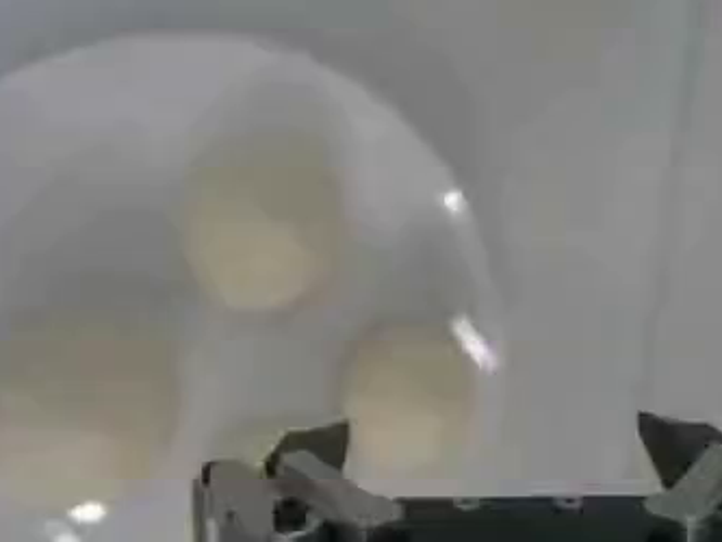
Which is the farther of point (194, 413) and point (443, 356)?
point (443, 356)

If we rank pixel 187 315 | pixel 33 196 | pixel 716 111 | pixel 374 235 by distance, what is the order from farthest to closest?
pixel 716 111
pixel 374 235
pixel 187 315
pixel 33 196

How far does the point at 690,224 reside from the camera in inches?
19.84

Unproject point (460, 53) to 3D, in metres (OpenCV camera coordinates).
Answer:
(0.061, -0.133, 0.425)

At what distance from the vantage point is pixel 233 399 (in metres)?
0.36

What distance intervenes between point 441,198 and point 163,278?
0.495ft

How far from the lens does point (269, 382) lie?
0.37 metres

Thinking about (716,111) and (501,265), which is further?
(716,111)

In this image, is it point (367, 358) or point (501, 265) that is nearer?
point (367, 358)

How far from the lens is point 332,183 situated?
0.37 meters

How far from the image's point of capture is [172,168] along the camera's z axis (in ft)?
1.11

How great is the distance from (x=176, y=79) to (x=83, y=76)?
38 mm

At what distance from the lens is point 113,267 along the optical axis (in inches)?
13.00

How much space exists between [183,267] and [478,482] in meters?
0.22

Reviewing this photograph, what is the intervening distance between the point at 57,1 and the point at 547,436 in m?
0.37

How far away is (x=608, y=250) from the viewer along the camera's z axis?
49.1 centimetres

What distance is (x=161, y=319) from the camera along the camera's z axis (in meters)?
0.34

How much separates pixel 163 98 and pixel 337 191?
95 mm

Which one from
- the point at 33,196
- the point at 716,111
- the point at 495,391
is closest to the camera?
the point at 33,196

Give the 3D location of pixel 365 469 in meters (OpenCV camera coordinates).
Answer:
(0.003, 0.109, 0.395)

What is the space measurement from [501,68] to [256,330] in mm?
225

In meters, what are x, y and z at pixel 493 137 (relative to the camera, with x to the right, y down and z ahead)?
(0.084, -0.084, 0.439)

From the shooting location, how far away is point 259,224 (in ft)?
1.18
